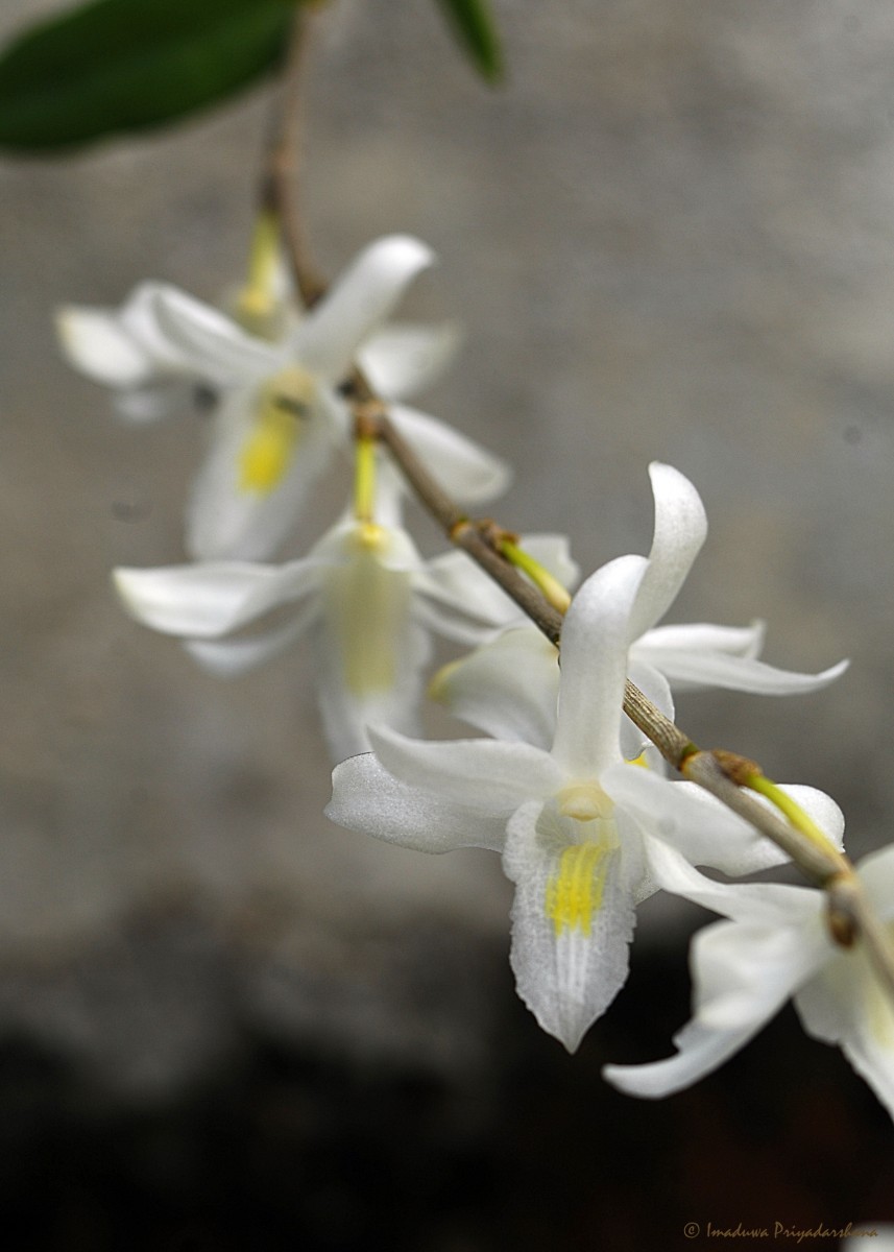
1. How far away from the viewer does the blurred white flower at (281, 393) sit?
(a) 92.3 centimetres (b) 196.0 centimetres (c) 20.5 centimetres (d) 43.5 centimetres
c
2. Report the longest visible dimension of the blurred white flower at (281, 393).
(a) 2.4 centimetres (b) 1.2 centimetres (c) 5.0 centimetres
c
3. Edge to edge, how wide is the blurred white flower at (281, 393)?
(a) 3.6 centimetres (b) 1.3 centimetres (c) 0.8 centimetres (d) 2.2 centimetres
a
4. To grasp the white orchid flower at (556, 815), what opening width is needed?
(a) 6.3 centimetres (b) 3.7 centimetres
b
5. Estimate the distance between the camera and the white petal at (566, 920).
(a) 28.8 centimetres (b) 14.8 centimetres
b
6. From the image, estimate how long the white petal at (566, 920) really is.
1.9 centimetres
